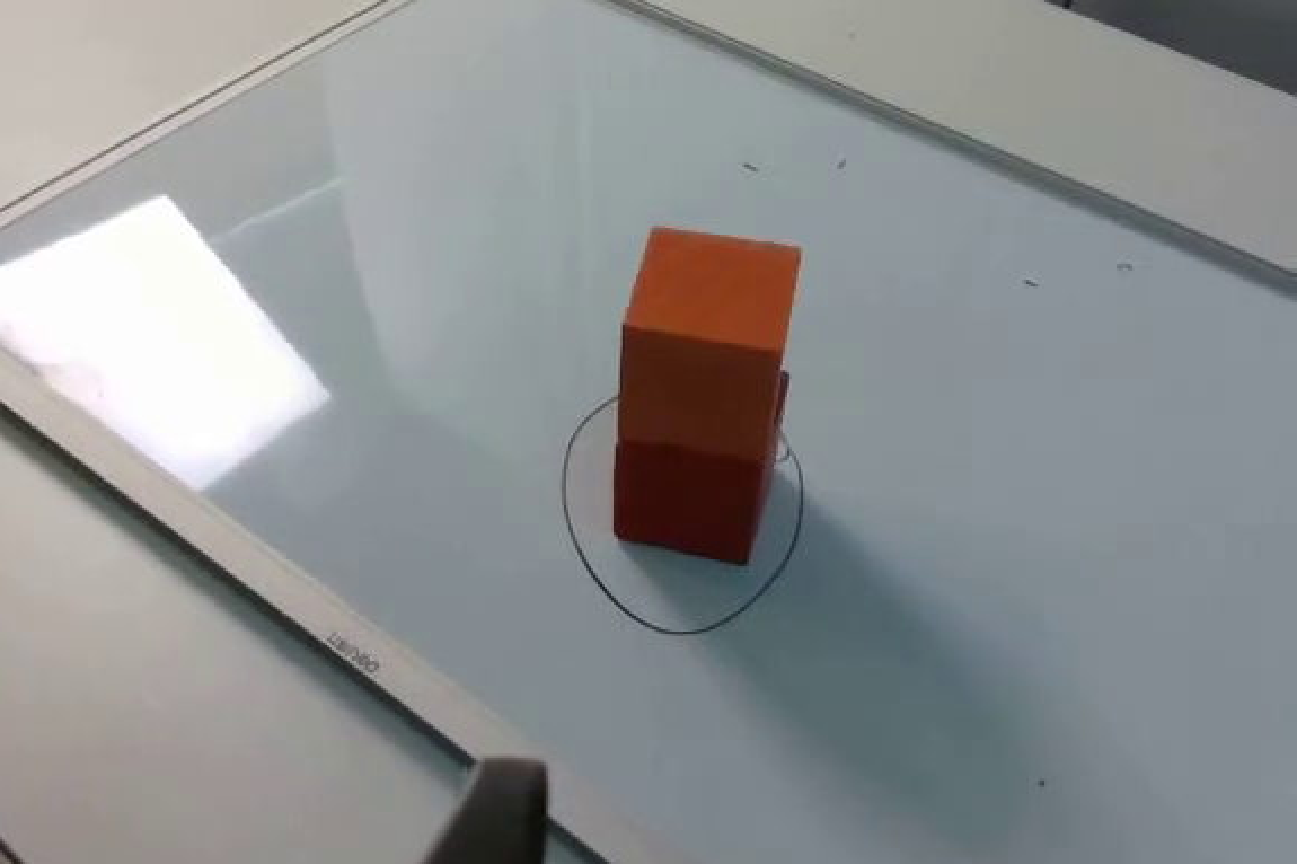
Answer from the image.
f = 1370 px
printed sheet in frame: Nope
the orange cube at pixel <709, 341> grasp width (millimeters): 48
